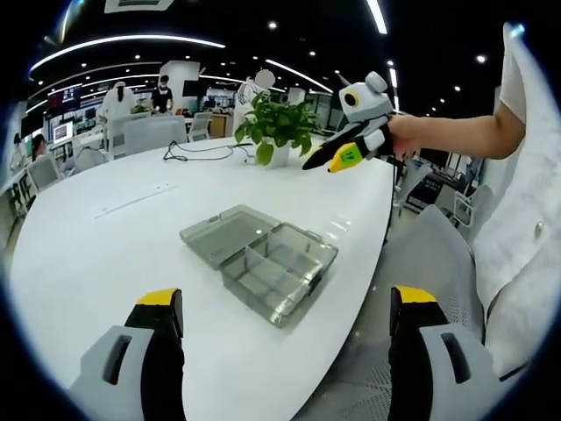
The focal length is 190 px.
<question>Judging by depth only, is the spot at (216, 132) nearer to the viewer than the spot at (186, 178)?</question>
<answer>nope</answer>
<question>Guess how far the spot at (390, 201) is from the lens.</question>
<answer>Around 2.2 ft.</answer>
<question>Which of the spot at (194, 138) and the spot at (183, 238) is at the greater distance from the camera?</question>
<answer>The spot at (194, 138) is the farther one.</answer>
